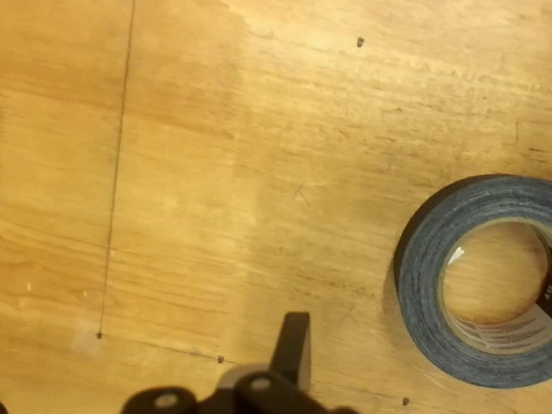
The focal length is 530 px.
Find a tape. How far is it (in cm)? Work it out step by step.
Location: (511, 353)
Edges: (506, 175), (506, 387)
Size in the image = 387 − 175 = 212 px
Actual size ≈ 12.6 cm
Distance = focal length × actual size / size in the image = 530 × 12.6 / 212 = 31.5 cm
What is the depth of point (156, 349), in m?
0.374
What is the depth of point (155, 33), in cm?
33.1
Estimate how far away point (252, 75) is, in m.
0.335
